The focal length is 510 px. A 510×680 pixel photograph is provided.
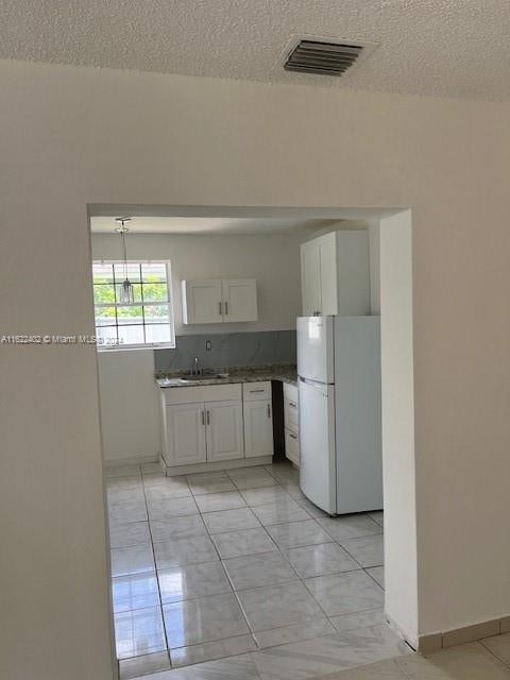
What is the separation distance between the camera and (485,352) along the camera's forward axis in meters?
2.33

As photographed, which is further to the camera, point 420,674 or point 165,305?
point 165,305

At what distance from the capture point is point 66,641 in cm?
187

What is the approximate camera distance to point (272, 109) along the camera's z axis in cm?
201

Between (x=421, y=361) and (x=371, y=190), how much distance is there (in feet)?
2.52

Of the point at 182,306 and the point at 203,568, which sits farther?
the point at 182,306

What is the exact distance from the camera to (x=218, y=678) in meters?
2.19

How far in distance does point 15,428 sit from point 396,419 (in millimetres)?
1618

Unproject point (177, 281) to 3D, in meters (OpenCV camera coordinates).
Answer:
(-0.81, -0.62, 5.39)

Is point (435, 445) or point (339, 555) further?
point (339, 555)

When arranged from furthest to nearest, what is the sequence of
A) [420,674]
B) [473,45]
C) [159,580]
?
[159,580], [420,674], [473,45]

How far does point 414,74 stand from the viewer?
196 centimetres

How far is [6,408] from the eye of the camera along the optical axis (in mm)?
1788

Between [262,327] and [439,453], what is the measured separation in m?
3.52

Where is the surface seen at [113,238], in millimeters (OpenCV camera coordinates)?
(-1445, -1034, 5203)

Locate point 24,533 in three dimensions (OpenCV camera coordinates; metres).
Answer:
(-0.82, 0.69, 1.82)

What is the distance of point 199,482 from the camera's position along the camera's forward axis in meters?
4.71

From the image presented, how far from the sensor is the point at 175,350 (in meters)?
5.40

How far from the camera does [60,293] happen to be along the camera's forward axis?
1.81 meters

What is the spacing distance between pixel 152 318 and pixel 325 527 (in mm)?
2866

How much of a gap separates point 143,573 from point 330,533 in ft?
4.25

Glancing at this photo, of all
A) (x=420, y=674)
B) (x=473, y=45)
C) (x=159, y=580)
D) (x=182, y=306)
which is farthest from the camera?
(x=182, y=306)

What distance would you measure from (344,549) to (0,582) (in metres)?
2.20
